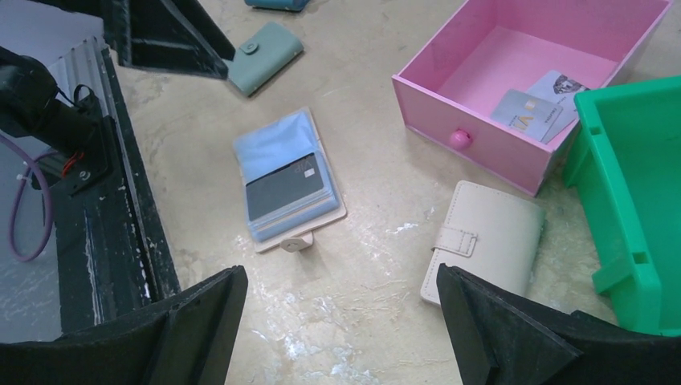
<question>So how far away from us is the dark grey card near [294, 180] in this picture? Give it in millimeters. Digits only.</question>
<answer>367</answer>
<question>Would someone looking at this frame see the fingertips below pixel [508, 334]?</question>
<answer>no</answer>
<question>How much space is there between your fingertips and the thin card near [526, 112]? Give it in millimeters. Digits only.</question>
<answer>287</answer>
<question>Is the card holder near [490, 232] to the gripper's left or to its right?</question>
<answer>right</answer>
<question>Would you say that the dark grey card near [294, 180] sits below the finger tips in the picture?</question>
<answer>no</answer>
